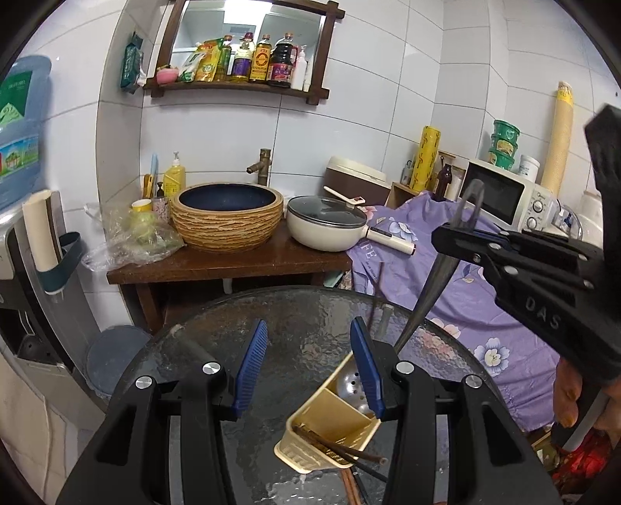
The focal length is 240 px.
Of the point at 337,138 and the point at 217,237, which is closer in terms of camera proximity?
the point at 217,237

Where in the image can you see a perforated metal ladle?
[431,283]

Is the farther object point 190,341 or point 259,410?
point 190,341

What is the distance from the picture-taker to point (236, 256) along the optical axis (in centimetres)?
70.3

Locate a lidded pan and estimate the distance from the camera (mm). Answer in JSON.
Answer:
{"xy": [328, 227], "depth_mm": 728}

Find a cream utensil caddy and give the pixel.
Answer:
(328, 414)

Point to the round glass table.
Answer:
[303,315]

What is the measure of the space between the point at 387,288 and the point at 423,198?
56.2 cm

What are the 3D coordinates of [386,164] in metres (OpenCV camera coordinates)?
(0.427, -0.538, 1.199)

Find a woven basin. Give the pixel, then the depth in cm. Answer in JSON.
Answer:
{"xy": [227, 220], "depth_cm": 61.5}

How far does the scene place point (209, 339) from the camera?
0.429 metres

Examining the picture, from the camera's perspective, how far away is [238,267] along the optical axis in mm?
664

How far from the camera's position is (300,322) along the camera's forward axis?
20.52 inches

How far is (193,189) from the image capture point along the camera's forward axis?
793mm

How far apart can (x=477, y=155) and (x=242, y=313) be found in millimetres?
1255

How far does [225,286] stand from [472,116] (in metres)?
1.495

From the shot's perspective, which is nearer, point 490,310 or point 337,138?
point 490,310

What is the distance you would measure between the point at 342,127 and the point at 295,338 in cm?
97.9

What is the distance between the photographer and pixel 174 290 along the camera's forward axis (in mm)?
907

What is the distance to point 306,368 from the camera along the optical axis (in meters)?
0.415

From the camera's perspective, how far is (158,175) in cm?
82.6

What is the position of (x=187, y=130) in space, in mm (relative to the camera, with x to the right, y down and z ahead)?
(-506, -539, 780)

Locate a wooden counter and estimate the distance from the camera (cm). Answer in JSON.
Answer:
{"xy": [233, 268], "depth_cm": 65.8}
